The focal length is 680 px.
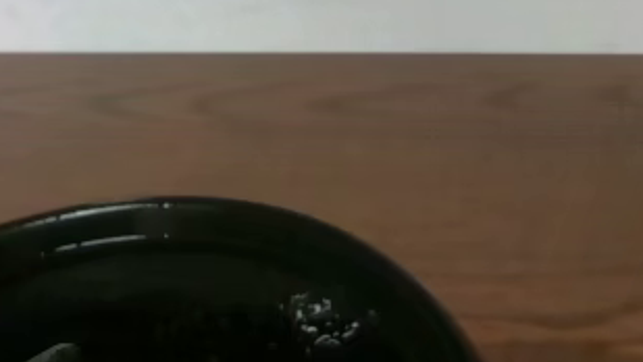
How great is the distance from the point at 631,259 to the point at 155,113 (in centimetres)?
37.1

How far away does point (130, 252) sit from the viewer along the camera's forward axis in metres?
0.40

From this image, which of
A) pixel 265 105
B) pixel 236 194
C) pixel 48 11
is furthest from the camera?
pixel 48 11

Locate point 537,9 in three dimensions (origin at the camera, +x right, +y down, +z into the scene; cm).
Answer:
(18.5, -14.7, 55.2)

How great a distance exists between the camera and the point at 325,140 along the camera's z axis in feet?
1.61

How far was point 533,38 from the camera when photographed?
567 millimetres

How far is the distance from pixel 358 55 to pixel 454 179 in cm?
21.8

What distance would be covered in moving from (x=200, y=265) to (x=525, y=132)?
9.51 inches

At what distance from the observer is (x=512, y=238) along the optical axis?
1.234ft

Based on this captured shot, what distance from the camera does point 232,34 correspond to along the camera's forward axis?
2.058ft

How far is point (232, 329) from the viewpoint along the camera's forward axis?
1.118ft

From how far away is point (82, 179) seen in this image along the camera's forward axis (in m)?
0.48

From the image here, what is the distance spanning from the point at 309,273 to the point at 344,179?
0.10m

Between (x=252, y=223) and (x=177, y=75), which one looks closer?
(x=252, y=223)

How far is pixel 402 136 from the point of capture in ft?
1.58

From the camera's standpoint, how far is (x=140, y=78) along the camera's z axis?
61.2 centimetres

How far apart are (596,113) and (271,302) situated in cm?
28.6

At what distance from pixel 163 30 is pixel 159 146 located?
0.596ft

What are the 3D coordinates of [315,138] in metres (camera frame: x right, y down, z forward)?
(-0.003, -0.031, 0.494)

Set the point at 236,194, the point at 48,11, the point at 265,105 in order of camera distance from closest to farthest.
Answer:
the point at 236,194 < the point at 265,105 < the point at 48,11

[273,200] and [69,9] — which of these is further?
[69,9]

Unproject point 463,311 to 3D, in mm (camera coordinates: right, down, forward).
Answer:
(71, 65, 336)

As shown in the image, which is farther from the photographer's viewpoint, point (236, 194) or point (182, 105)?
point (182, 105)
